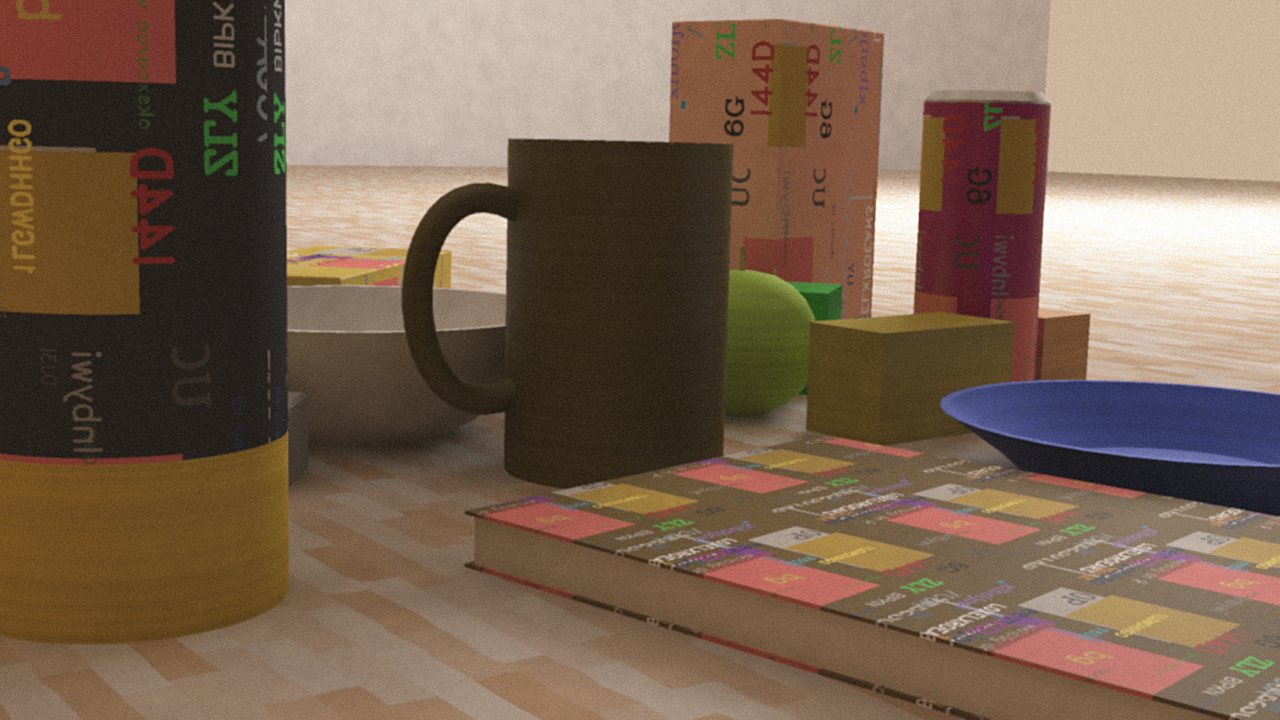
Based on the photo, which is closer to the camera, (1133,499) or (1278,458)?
(1133,499)

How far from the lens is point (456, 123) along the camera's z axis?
4.557 metres

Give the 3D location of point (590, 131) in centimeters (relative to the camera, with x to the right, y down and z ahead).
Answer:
(-15.2, -70.1, 483.2)

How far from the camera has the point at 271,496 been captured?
369 mm

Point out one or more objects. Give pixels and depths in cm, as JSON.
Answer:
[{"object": "block", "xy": [900, 373], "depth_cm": 58.8}, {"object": "mug", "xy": [595, 306], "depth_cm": 49.3}]

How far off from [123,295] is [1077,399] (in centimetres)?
37.9

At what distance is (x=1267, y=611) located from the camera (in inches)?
13.32

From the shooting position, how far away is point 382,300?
2.178ft

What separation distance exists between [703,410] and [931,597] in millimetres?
178

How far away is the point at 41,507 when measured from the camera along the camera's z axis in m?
0.340

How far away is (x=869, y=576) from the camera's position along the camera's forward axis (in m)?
0.358

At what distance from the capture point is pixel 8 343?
0.337 metres

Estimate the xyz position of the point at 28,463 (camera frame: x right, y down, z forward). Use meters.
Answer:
(-0.132, 0.022, 0.339)

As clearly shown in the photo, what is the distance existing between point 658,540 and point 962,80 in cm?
559.6

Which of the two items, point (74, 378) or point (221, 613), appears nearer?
point (74, 378)

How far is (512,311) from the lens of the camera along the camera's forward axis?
515mm

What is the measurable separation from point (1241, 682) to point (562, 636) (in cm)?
14.5
